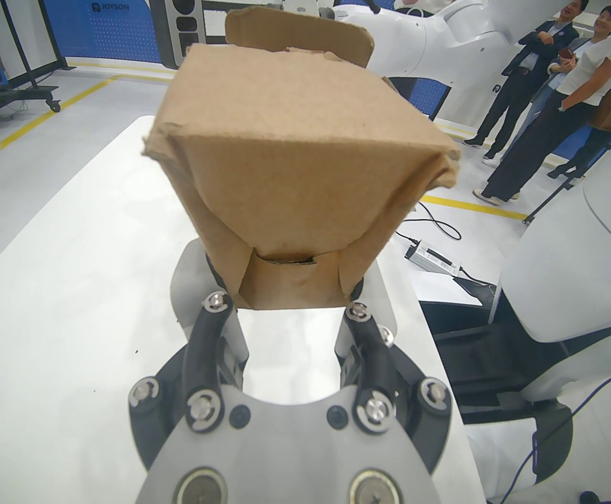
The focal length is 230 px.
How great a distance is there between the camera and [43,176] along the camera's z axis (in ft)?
3.888

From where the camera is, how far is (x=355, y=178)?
0.178ft

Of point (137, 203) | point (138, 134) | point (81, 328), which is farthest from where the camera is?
point (138, 134)

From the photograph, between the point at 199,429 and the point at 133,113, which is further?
the point at 133,113

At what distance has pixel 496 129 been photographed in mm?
2835

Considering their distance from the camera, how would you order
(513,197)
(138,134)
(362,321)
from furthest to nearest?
(513,197) > (138,134) > (362,321)

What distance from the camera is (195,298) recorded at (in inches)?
3.53

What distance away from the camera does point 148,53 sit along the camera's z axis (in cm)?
227.6

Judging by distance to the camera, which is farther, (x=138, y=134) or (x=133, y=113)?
(x=133, y=113)

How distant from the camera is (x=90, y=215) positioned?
1.093 ft

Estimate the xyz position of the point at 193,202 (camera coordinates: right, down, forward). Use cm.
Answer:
(-2.5, -1.4, 5.8)

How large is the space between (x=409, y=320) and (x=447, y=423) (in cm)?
30.3

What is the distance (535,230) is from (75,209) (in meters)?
0.723

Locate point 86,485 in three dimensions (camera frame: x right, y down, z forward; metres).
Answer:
(-0.167, 0.186, 0.158)

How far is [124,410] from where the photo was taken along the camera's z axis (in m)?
0.199

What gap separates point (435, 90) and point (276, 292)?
356.6cm

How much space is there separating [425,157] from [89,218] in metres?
0.436

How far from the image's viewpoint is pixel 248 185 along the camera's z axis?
0.054 meters

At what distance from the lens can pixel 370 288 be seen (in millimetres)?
103

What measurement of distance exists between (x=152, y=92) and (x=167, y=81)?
41.6 centimetres

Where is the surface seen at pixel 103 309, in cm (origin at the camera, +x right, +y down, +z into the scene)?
(-21.7, 6.2, 25.2)

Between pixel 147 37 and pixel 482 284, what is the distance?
3.494 m
